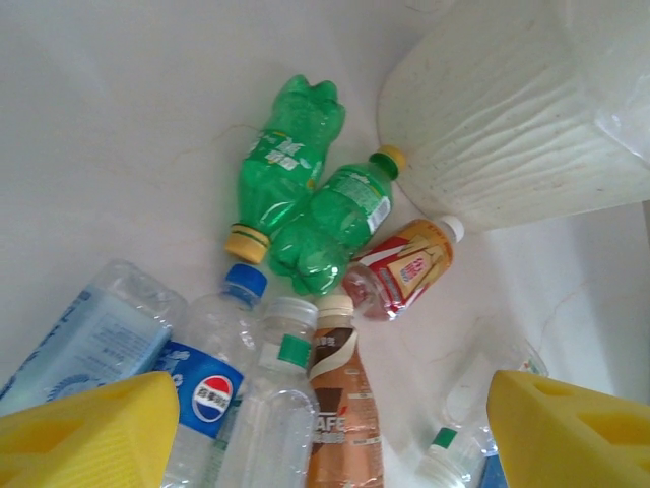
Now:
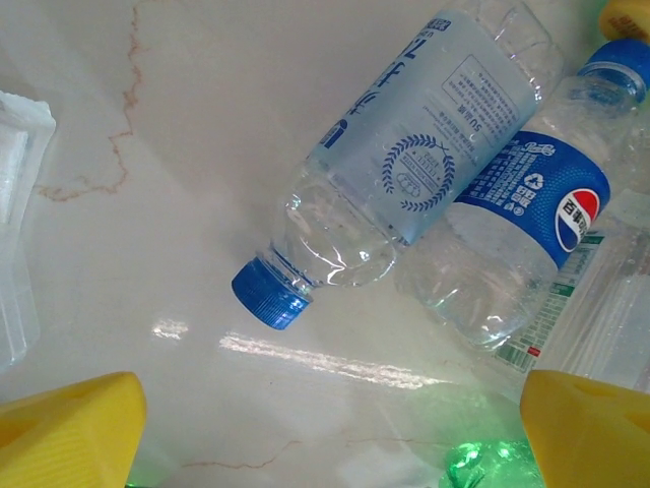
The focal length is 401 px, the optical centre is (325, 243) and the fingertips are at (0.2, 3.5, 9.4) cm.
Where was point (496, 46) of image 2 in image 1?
[125, 304]
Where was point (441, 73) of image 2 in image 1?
[85, 331]
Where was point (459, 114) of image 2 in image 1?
[104, 353]
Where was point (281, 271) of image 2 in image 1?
out of view
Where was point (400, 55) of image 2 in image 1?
[58, 320]
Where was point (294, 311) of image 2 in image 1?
out of view
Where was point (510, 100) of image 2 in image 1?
[143, 334]
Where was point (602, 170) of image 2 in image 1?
[222, 360]
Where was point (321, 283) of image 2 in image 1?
out of view
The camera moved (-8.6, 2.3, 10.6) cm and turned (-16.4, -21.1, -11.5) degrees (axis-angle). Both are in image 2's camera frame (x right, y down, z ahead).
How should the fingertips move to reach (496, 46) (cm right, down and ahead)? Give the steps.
Match in image 1: (125, 304)
Lens distortion: small
Without the rotation = (125, 304) rotated by (16.4, 21.1, 11.5) degrees = (290, 164)
Parallax in x = 290 - 496 = -206 px
Pixels from centre = 290 - 325 = -35 px
Depth = (focal length * move right - pixels from centre * move ahead) / parallax = (401 * (-8.6) - (-35) * 10.6) / (-206) = (-3448.6 - (-371)) / (-206) = -3077.6 / (-206) = 14.9 cm
Right of the camera ≈ 6.5 cm
Down from the camera ≈ -7.5 cm
From the fingertips = (right, down, depth) - fingertips = (6.5, -7.5, 14.9) - (0.2, 3.5, 9.4) = (6.3, -11.0, 5.5) cm
Would the fingertips close on that exact spot? no
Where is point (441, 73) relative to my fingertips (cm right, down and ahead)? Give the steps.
Match in image 1: (85, 331)
Lens distortion: small
Without the rotation = (85, 331) rotated by (16.4, 21.1, 11.5) degrees = (257, 181)
Parallax in x = 257 - 441 = -184 px
Pixels from centre = 257 - 325 = -68 px
Depth = (focal length * move right - pixels from centre * move ahead) / parallax = (401 * (-8.6) - (-68) * 10.6) / (-184) = (-3448.6 - (-720.8)) / (-184) = -2727.8 / (-184) = 14.8 cm
Right of the camera = (x - centre x) * depth / focal length = (441 - 325) * 14.8 / 401 = 4.3 cm
Down from the camera = (y - centre y) * depth / focal length = (73 - 243) * 14.8 / 401 = -6.3 cm
From the fingertips = (right, down, depth) - fingertips = (4.3, -6.3, 14.8) - (0.2, 3.5, 9.4) = (4.1, -9.8, 5.4) cm
Would the fingertips close on that exact spot? no
